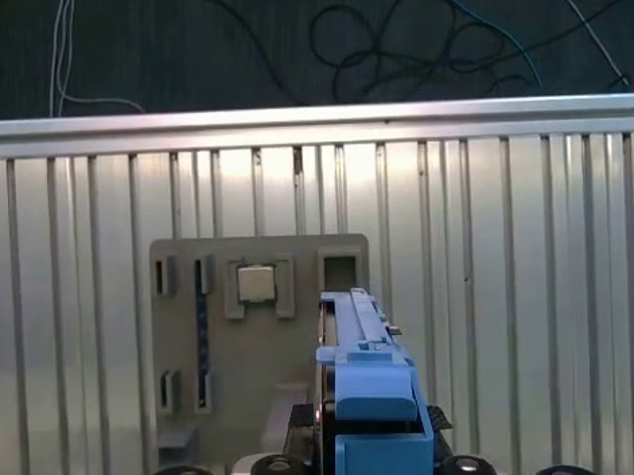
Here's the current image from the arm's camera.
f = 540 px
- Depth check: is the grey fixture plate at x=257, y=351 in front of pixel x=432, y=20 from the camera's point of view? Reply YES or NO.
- YES
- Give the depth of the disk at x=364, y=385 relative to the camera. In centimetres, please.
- Looks like 12.2 cm.
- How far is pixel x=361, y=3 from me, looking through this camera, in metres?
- 1.336 m.
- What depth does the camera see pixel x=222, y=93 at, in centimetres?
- The depth is 134.9 cm.
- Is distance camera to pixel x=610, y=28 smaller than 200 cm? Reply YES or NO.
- YES
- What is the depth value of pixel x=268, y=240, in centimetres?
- The depth is 50.9 cm.
